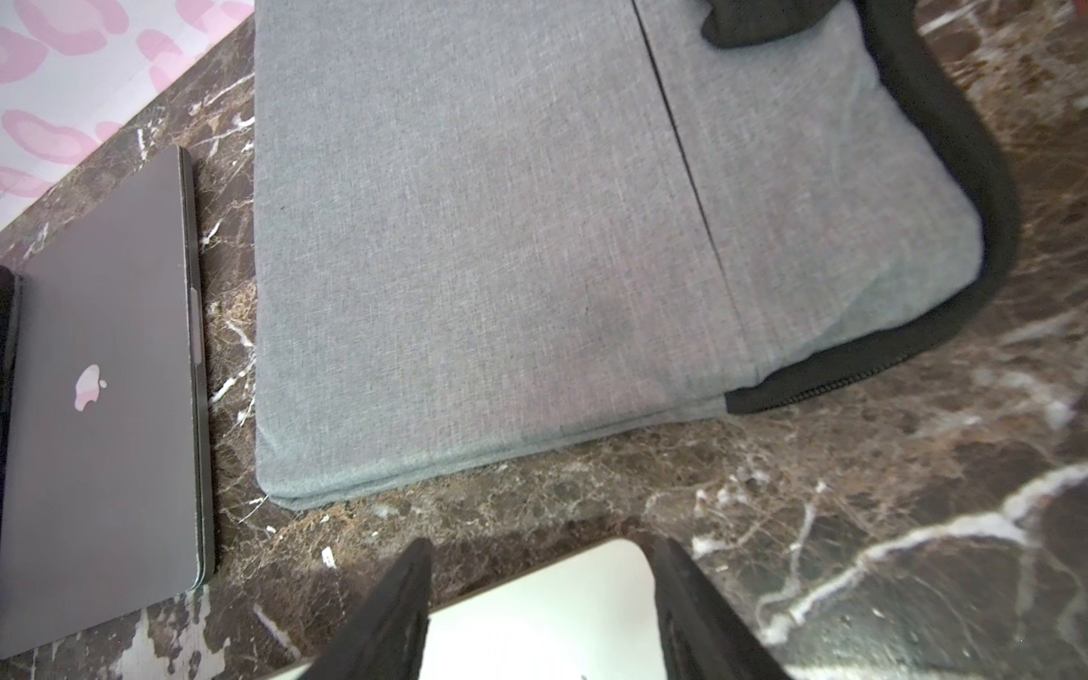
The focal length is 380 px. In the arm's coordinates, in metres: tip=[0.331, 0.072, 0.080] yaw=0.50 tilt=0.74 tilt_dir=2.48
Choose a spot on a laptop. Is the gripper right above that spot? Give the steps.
Laptop: pixel (107, 544)
Going straight down, the gripper lands at: (601, 504)
Gap right in the picture: about -0.314 m
Gap up in the picture: about -0.041 m
Picture right, in the arm's axes = (cos(yaw), sin(yaw)) = (cos(0.50), sin(0.50)) = (0.878, 0.479)
Picture up, in the arm's axes = (-sin(yaw), cos(yaw)) = (-0.479, 0.878)
Move = gap right * picture right + gap up * picture up = -0.314 * (0.878, 0.479) + (-0.041) * (-0.479, 0.878) = (-0.256, -0.186) m
Goal = tip + move = (0.331, 0.072) + (-0.256, -0.186) = (0.075, -0.114) m
Distance to move = sqrt((-0.256)^2 + (-0.186)^2) = 0.316 m
Lined up (within 0.02 m)? 0.316 >= 0.02, so no
